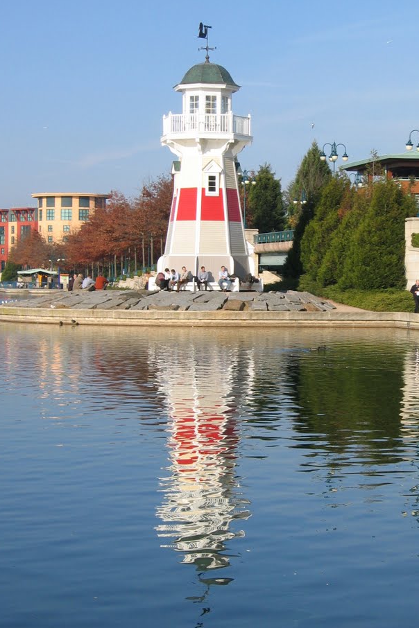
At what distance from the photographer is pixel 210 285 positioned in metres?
50.5

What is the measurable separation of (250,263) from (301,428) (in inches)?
1536

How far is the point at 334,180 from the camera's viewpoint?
5337cm

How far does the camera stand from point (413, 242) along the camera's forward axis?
4353cm

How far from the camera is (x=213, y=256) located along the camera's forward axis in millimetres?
51862

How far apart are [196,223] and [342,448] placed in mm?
38557

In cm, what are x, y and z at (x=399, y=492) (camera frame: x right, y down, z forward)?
(216, 203, 1124)

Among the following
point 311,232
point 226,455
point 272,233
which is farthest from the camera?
point 272,233

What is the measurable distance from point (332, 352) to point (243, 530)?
63.8 ft

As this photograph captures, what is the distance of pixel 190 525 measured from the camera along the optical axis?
32.1 feet

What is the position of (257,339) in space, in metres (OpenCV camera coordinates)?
(1.67, 0.88, 34.25)

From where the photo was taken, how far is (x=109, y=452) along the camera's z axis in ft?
44.0

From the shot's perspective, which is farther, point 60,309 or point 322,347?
point 60,309

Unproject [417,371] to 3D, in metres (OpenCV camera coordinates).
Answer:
(4.93, 1.37, 23.44)

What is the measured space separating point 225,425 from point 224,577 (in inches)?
294

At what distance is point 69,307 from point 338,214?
52.1 feet

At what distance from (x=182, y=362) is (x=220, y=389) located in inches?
211

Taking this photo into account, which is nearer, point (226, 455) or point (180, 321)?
point (226, 455)

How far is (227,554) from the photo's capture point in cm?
886

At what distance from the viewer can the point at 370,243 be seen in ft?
146

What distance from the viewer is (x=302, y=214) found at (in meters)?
55.4

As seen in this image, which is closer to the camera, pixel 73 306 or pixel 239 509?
pixel 239 509

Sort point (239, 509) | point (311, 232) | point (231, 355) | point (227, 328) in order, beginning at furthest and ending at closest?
1. point (311, 232)
2. point (227, 328)
3. point (231, 355)
4. point (239, 509)
